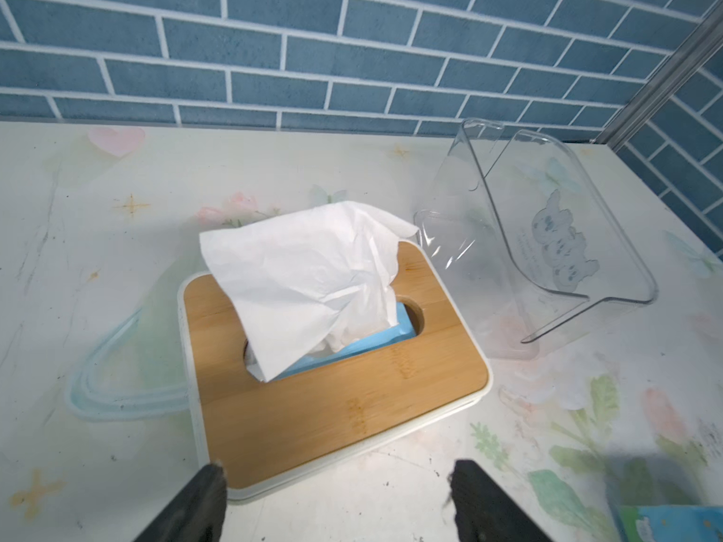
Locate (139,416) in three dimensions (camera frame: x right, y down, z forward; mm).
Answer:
(-147, 90, 194)

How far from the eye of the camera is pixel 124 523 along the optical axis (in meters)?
0.16

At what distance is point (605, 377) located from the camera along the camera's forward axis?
0.33 meters

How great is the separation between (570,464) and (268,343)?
11.18 inches

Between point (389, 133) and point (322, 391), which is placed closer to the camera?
point (322, 391)

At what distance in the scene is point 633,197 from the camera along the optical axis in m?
0.55

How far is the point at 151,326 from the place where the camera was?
227 millimetres

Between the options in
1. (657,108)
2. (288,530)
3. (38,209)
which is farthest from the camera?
(657,108)

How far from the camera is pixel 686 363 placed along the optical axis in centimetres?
37.1

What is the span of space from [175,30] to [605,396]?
537 mm

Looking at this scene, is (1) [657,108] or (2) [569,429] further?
(1) [657,108]

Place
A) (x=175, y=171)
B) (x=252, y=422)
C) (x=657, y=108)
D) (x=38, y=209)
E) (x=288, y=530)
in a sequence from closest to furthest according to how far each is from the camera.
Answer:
(x=252, y=422), (x=288, y=530), (x=38, y=209), (x=175, y=171), (x=657, y=108)

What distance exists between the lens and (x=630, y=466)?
28.0cm

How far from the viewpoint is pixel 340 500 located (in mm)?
202

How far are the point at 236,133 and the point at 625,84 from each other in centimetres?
63.2

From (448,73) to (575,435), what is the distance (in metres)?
0.42

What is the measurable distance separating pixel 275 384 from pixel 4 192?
0.30 m

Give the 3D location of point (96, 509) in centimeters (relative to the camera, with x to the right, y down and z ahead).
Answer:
(-15.2, 12.8, 16.4)

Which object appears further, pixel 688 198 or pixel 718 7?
pixel 688 198

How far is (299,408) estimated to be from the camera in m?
0.16

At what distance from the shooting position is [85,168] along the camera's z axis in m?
0.29

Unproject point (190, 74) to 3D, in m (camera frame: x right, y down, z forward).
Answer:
(-0.191, -0.204, 0.349)

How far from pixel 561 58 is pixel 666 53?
0.671 ft
